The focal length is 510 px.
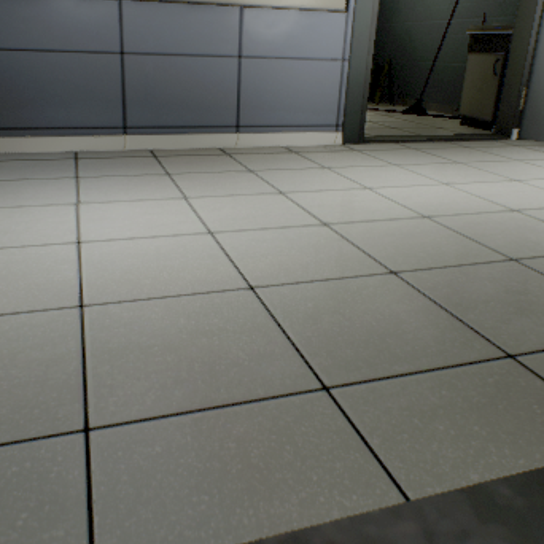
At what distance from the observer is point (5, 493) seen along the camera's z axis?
0.84 m

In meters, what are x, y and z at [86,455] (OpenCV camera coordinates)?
(-0.33, 0.32, 0.93)

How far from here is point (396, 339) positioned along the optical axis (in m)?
1.36

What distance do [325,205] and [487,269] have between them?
826 mm

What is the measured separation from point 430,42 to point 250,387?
21.5ft

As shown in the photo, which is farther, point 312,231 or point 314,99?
point 314,99

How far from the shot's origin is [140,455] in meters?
0.94

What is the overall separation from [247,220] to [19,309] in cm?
104

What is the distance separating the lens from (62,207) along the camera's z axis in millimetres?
2177

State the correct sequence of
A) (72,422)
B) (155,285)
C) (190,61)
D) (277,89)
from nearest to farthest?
(72,422)
(155,285)
(190,61)
(277,89)

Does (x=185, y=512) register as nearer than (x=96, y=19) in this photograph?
Yes

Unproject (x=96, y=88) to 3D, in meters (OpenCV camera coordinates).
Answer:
(-1.17, -1.23, 3.17)

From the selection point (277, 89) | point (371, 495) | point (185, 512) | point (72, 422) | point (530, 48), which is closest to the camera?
point (185, 512)

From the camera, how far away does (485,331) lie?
1.44 meters

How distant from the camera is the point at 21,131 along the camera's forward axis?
3120 mm

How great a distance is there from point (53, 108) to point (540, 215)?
287cm

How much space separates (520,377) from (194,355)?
29.6 inches

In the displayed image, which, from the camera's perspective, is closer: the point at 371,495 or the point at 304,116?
the point at 371,495

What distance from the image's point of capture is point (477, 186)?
9.59 feet

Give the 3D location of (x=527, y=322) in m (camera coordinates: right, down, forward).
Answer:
(0.70, 0.13, 1.50)

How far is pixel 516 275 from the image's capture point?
1.79 m

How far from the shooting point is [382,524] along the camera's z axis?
0.86 m

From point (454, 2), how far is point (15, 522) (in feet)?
22.4
